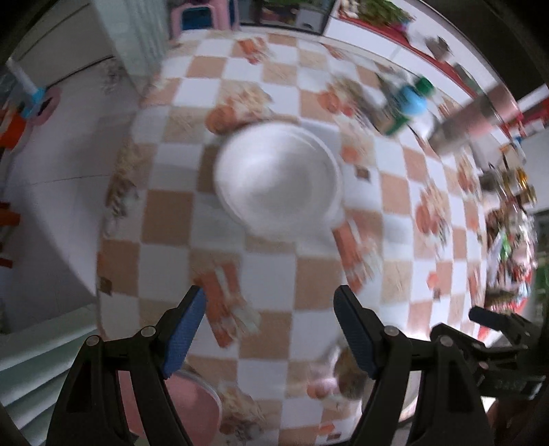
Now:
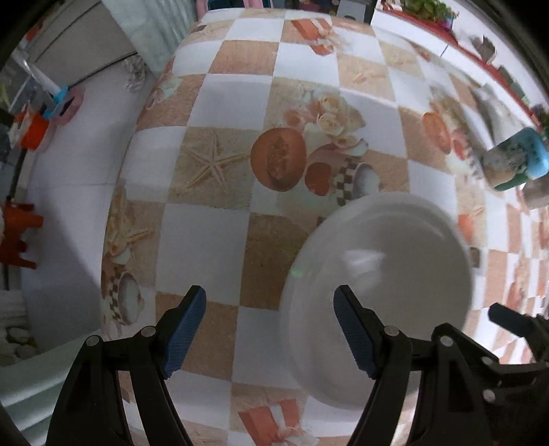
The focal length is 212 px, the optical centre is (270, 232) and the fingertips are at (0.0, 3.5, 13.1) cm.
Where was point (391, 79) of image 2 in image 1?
[298, 74]
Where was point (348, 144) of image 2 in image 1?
[259, 111]
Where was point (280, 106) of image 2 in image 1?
[223, 95]
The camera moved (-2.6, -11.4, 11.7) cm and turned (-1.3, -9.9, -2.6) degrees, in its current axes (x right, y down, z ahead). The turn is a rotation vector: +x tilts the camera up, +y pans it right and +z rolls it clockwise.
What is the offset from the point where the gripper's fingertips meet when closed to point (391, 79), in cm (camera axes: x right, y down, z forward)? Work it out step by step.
Match in image 1: (298, 74)
Lens distortion: too large to triangulate
Depth by eye ≈ 17.0 cm
Right of the camera ≈ 14.3 cm
Down from the camera ≈ -18.2 cm
From the fingertips = (right, down, depth) - fingertips = (14.3, -18.2, 17.0) - (0.0, 3.5, 13.1) = (14.3, -21.7, 3.9) cm
Would closing now pinch that exact spot? no
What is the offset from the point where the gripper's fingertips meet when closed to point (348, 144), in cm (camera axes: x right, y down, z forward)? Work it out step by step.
Match in image 1: (259, 111)
Lens distortion: too large to triangulate
Depth by eye ≈ 16.2 cm
Right of the camera ≈ 6.7 cm
Down from the camera ≈ -7.5 cm
From the fingertips = (right, down, depth) - fingertips = (6.7, -7.5, 16.2) - (0.0, 3.5, 13.1) = (6.7, -11.0, 3.1) cm
Would closing now pinch that exact spot? no
